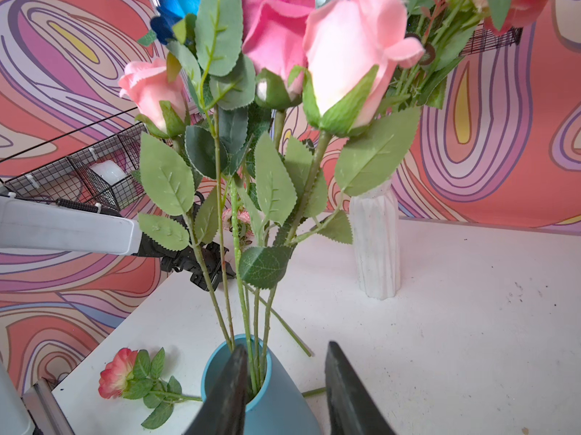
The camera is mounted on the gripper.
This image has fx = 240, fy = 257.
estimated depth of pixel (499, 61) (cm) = 45.7
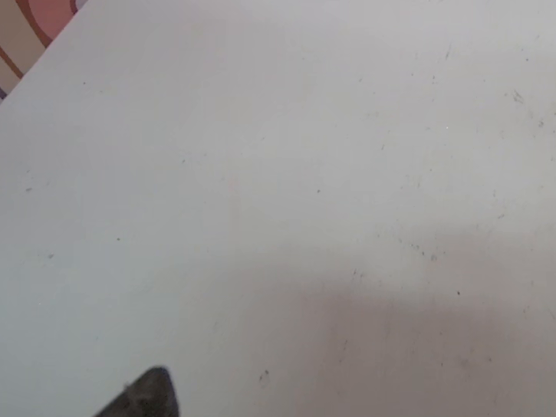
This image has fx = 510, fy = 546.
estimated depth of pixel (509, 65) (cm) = 19.6
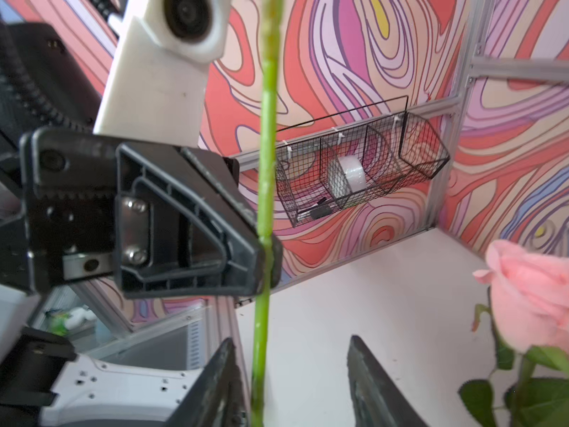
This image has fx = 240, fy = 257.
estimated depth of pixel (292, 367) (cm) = 53.3
